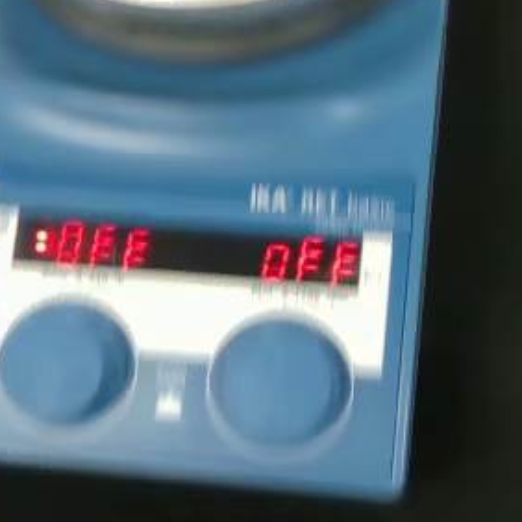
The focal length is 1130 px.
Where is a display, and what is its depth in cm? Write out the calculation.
Position in the image: (47, 241)
Edge pixels: (17, 239), (359, 263)
Span in the image = √((359 - 17)² + (263 - 239)²) = 343 px
Real span ≈ 10.3 cm
Distance from the camera = focal length × real span / span in the image = 1130 × 10.3 / 343 = 33.9 cm
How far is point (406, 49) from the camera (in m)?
0.352
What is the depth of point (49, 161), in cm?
34.9
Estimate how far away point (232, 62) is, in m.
0.351
